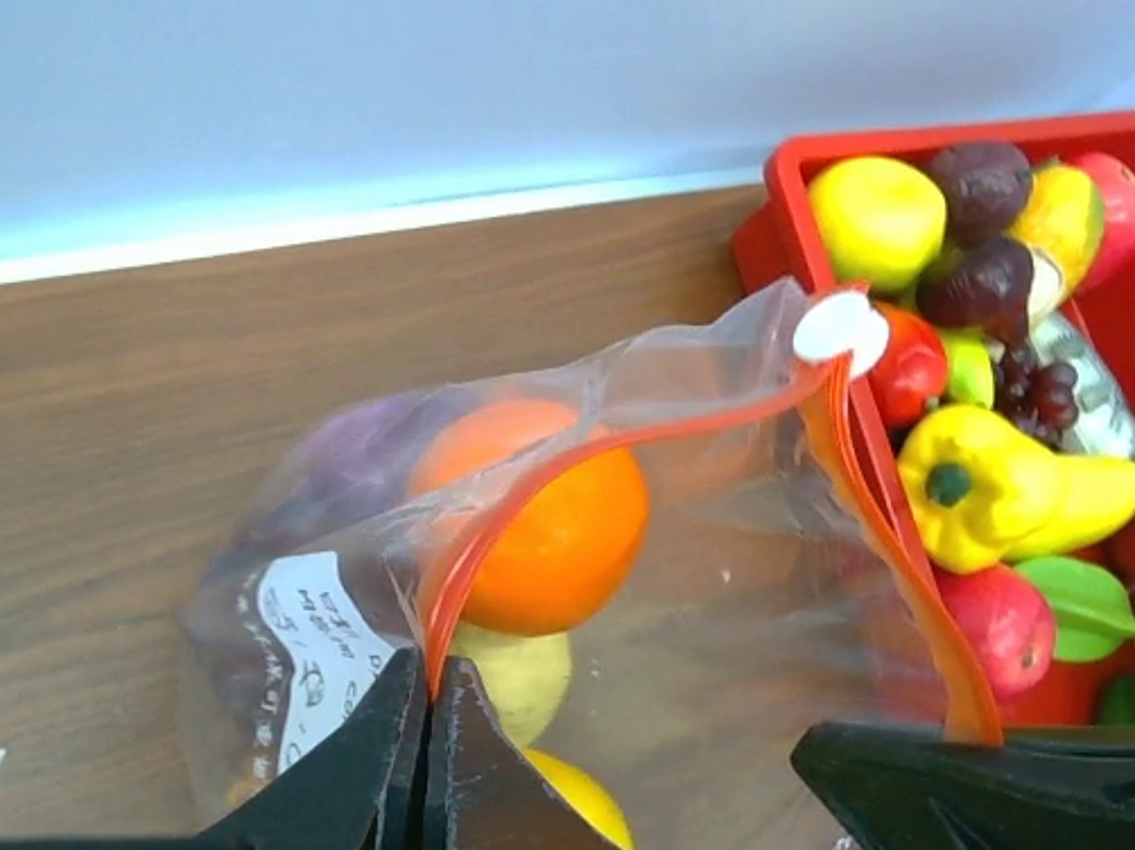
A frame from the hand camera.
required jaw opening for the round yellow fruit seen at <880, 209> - 62 millimeters
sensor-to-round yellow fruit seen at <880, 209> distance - 438 millimeters
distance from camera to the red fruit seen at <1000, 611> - 427 millimeters
